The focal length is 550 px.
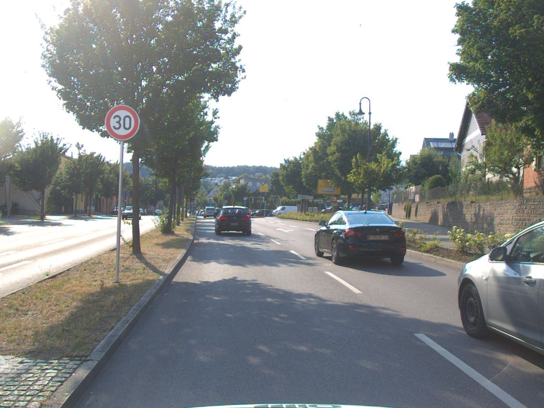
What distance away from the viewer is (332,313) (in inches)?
307

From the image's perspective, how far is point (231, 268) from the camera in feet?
43.4

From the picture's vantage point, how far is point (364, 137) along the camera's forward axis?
35902 mm

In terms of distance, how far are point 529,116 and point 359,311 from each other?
5751 millimetres

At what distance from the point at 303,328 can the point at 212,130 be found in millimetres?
19388

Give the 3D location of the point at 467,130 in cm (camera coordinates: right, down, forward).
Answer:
(1842, -663, 5190)

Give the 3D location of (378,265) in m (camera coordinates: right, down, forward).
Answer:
(2.74, 1.52, 14.21)

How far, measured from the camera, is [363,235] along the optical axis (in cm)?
1337

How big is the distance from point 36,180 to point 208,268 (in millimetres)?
38495

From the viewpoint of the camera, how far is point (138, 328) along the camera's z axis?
263 inches

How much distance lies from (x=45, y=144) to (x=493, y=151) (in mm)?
35618

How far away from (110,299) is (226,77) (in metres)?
7.41

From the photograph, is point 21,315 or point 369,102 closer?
point 21,315

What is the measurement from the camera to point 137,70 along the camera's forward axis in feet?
48.4

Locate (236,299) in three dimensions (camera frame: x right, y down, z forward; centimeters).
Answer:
(-57, 148, 889)

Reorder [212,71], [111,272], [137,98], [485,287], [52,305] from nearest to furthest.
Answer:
[485,287] → [52,305] → [111,272] → [212,71] → [137,98]

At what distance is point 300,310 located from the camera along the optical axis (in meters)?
7.93

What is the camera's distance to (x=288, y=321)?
7.22 metres

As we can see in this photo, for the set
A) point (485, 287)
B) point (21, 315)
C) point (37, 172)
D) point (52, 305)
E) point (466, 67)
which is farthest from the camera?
point (37, 172)

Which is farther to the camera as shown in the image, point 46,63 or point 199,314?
point 46,63

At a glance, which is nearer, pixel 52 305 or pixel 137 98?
pixel 52 305

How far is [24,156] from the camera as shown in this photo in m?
46.5

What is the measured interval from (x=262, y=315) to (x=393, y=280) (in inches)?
183
